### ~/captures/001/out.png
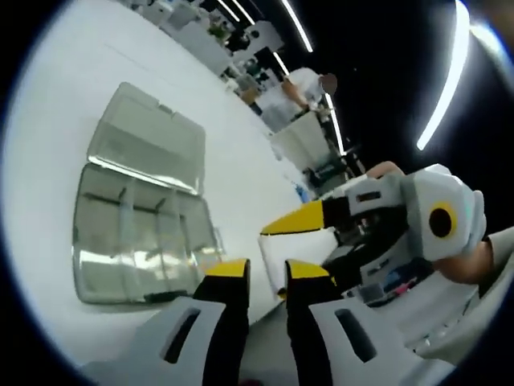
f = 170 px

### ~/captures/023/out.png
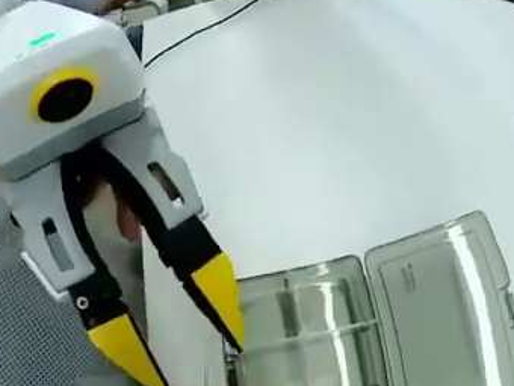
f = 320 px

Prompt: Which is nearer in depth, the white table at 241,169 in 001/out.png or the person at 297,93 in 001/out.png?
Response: the white table

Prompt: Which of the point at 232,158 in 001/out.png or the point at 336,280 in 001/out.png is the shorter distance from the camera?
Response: the point at 336,280 in 001/out.png

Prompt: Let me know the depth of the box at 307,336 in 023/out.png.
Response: 10.0 inches

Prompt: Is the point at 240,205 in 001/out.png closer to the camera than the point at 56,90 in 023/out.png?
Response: no

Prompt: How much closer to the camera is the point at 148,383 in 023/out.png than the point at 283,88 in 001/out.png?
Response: 46.9 inches

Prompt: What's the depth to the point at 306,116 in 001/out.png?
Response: 41.9 inches

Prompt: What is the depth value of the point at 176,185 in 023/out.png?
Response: 5.9 inches

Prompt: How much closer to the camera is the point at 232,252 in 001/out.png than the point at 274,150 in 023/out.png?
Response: 3.4 inches

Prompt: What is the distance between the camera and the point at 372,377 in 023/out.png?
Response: 8.6 inches

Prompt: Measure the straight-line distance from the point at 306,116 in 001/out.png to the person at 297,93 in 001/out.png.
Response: 15.2 inches

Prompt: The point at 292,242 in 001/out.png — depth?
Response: 21.3 inches

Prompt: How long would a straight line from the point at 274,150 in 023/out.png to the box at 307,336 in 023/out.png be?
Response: 8.1 inches

